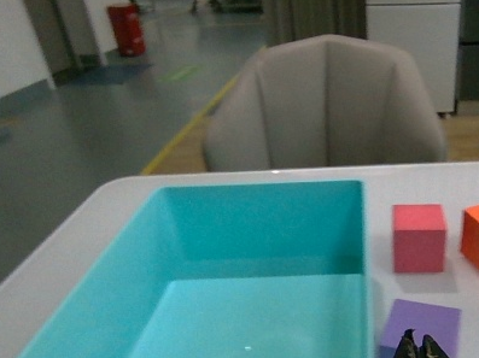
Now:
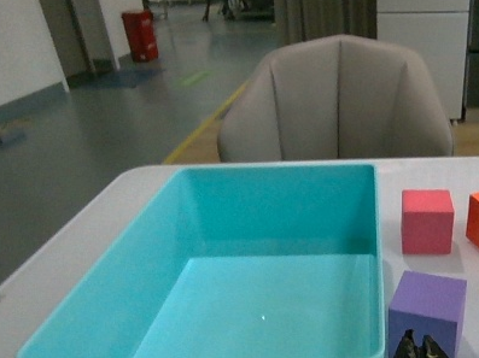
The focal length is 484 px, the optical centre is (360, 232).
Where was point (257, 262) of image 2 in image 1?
[242, 284]
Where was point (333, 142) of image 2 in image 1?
[322, 146]
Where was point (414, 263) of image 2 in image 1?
[406, 283]
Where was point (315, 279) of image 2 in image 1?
[303, 302]
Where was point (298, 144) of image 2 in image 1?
[286, 148]
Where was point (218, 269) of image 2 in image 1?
[202, 292]
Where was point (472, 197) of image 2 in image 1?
[465, 212]
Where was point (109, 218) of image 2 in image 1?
[87, 236]
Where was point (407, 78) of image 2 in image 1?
[397, 80]
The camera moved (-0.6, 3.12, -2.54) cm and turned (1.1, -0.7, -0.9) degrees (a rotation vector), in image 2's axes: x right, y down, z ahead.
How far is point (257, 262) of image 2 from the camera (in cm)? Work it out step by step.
Match in image 1: (242, 284)
Lens distortion: small
Corrected for the turn = (242, 284) rotated by (-1.1, 0.7, 0.9) degrees = (247, 291)
Shift in y = 291 - 262 = 29 px
Pixels from centre = 291 - 232 = 59 px
Depth = (focal length · move down - pixels from centre · move ahead) / shift = (484 · 3.12 - 59 · (-2.54)) / 29 = (1510.08 - (-149.86)) / 29 = 1659.94 / 29 = 57.2 cm
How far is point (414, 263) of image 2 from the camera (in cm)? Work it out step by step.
Match in image 1: (406, 283)
Lens distortion: small
Corrected for the turn = (406, 283) rotated by (-1.1, 0.7, 0.9) degrees = (411, 293)
Shift in y = 293 - 263 = 30 px
Pixels from centre = 293 - 232 = 61 px
Depth = (focal length · move down - pixels from centre · move ahead) / shift = (484 · 3.12 - 61 · (-2.54)) / 30 = (1510.08 - (-154.94)) / 30 = 1665.02 / 30 = 55.5 cm
